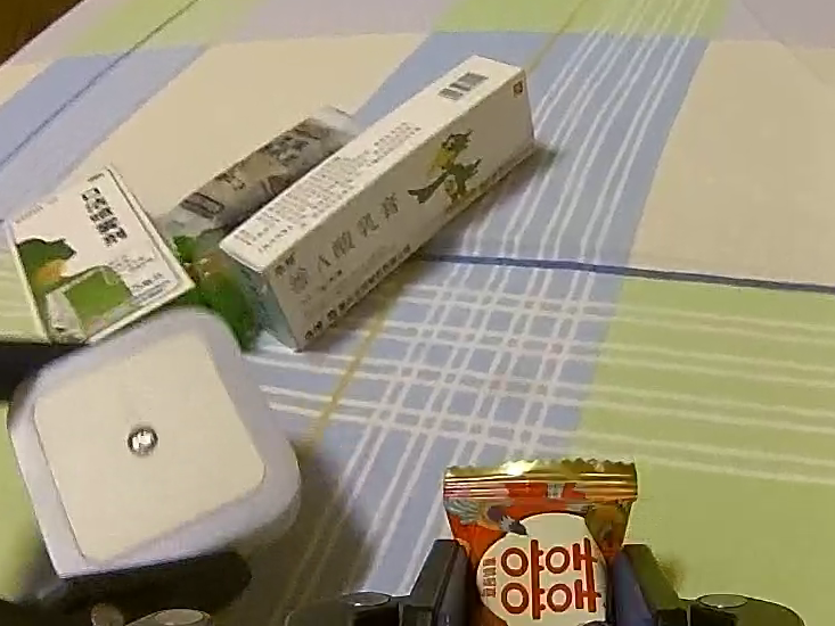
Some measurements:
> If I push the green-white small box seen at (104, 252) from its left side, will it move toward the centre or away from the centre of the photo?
Toward the centre
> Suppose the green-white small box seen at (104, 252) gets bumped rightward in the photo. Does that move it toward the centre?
Yes
